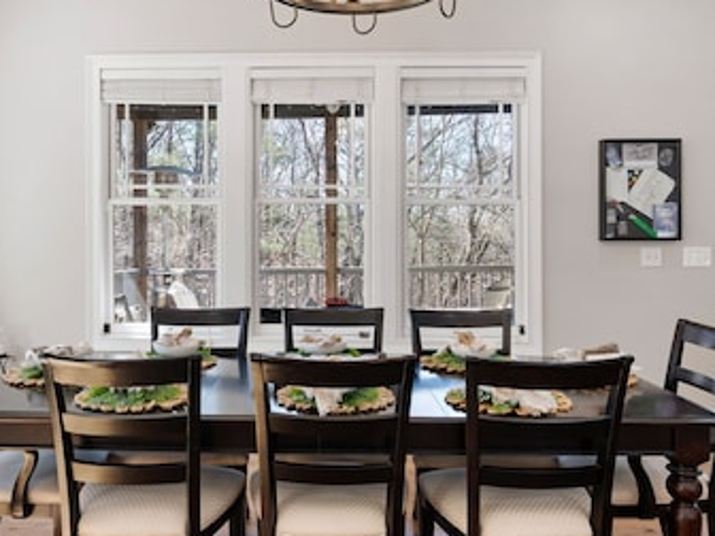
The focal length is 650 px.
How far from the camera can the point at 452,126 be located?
417 centimetres

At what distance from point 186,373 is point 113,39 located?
294 cm

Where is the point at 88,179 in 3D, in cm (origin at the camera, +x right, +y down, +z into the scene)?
(-170, -56, 394)

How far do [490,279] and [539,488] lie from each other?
2446 mm

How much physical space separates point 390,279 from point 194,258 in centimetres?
125

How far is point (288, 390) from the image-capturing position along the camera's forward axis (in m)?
2.02

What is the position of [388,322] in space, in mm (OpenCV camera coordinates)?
(176, 331, 4113)

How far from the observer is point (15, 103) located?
12.7ft

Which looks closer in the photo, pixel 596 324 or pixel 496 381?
pixel 496 381

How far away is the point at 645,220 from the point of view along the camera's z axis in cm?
415

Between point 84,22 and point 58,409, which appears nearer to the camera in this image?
point 58,409

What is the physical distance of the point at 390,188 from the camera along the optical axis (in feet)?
13.3

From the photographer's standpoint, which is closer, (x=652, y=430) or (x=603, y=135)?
(x=652, y=430)

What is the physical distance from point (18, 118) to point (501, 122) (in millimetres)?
3042

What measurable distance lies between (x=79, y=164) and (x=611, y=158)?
328 centimetres

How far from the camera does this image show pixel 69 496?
1840 mm

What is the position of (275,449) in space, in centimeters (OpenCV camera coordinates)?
(-24, 53, 191)

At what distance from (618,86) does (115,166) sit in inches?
124

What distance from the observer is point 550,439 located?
191cm

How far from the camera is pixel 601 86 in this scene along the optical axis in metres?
4.11

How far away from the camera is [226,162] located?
3.98 m
